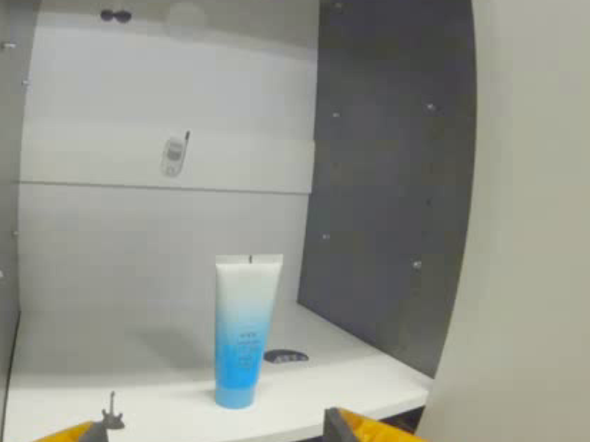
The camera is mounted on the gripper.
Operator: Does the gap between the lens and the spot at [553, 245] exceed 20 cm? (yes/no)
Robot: yes
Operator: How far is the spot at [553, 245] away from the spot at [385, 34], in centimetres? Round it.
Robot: Close to 34 cm.
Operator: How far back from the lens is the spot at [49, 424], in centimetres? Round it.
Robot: Roughly 27 cm from the viewpoint.
